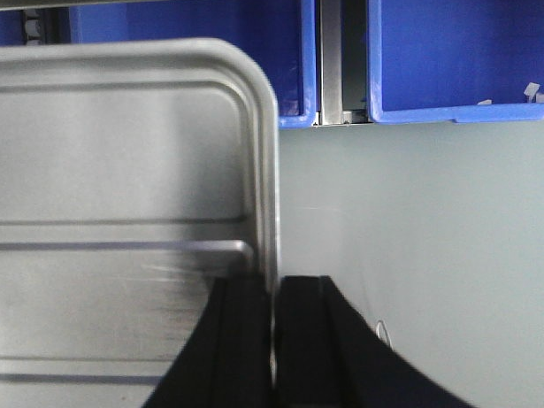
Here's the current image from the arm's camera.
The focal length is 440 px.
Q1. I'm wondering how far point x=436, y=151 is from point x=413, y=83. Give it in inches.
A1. 7.1

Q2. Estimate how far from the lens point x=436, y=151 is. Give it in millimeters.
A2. 928

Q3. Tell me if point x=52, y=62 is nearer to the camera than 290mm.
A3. yep

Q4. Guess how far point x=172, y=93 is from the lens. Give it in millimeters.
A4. 125

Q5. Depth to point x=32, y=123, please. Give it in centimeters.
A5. 13.0

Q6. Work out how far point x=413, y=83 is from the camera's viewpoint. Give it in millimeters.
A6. 815

